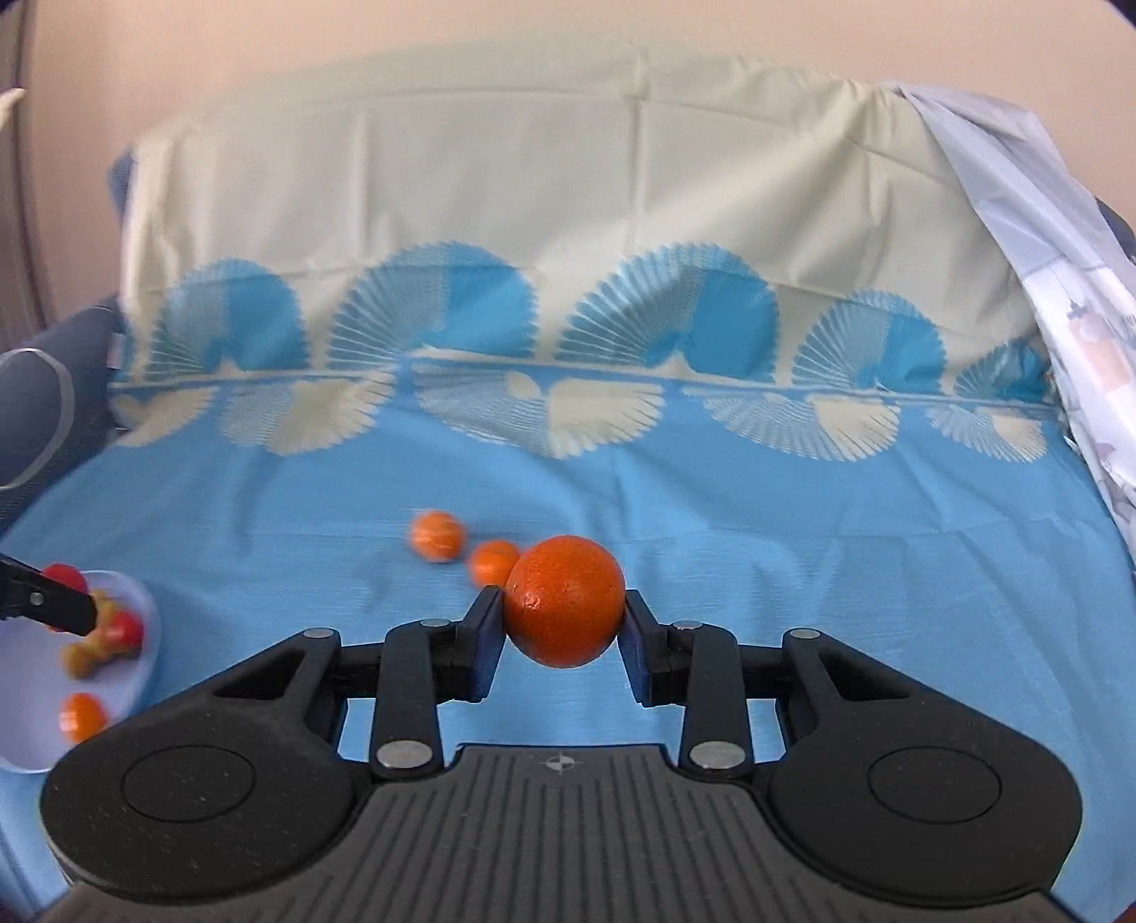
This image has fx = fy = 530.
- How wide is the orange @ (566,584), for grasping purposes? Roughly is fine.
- 1 inch
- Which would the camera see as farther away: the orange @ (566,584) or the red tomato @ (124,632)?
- the red tomato
